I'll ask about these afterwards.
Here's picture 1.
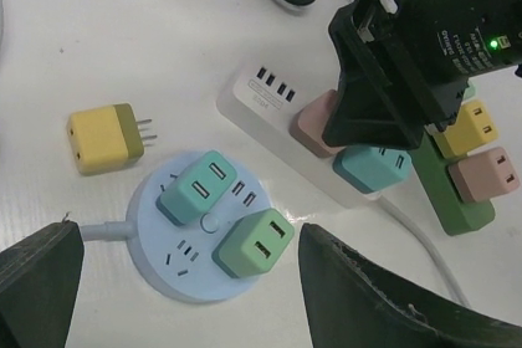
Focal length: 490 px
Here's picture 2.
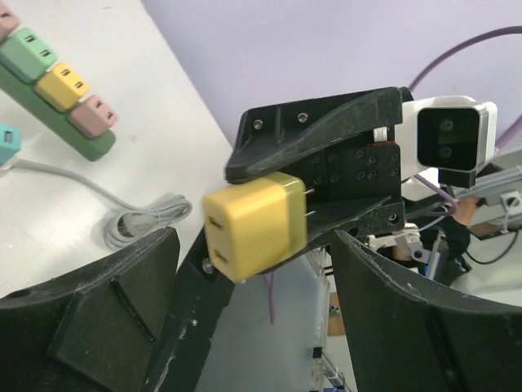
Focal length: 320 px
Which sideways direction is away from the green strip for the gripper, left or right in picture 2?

Right.

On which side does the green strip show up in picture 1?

Right.

